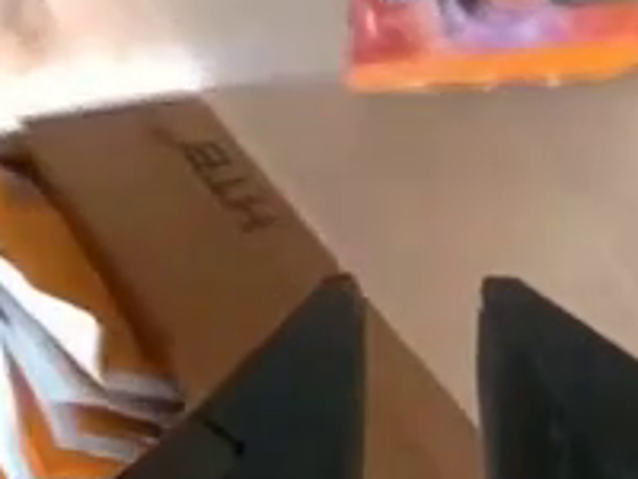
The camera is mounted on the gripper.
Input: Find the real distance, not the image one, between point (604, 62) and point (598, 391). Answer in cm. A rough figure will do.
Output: 10 cm.
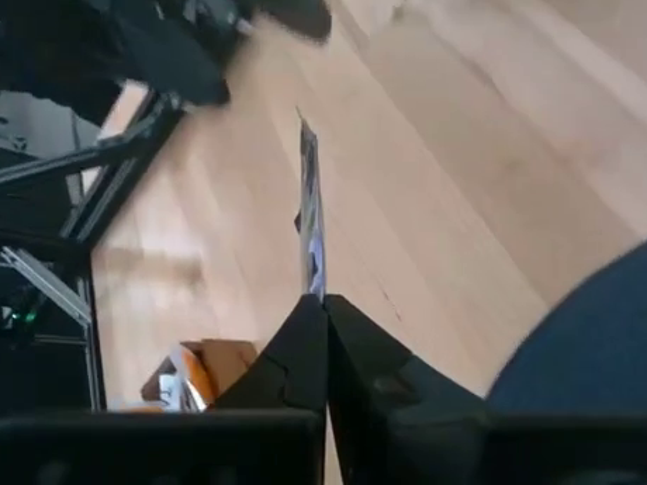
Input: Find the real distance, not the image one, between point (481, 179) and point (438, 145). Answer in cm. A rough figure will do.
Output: 4 cm.
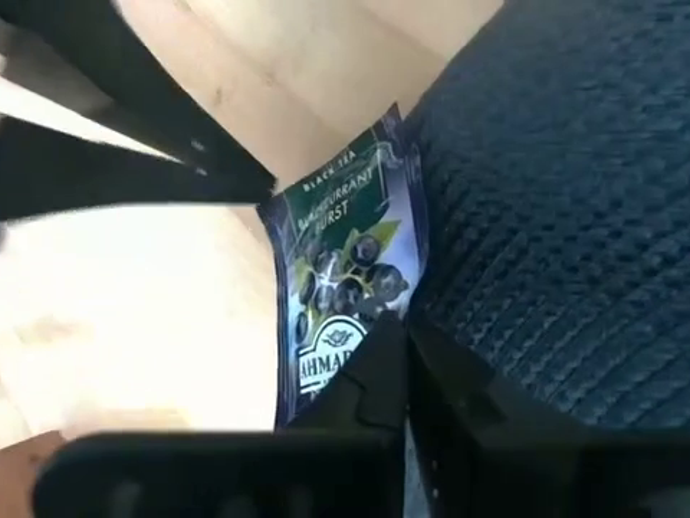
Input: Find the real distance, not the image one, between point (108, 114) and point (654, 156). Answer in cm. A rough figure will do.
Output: 12 cm.
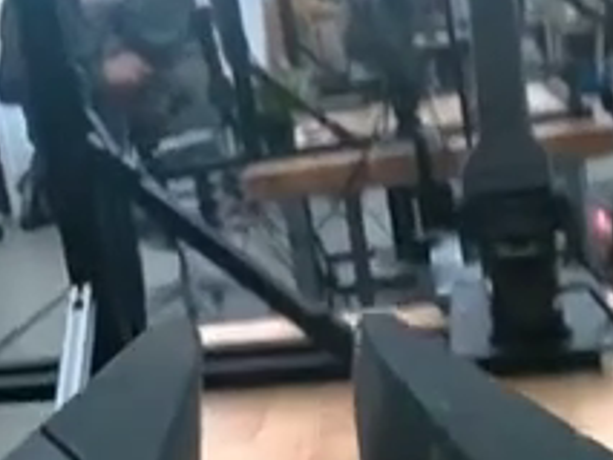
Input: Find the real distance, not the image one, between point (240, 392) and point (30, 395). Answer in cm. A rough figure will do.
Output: 20 cm.
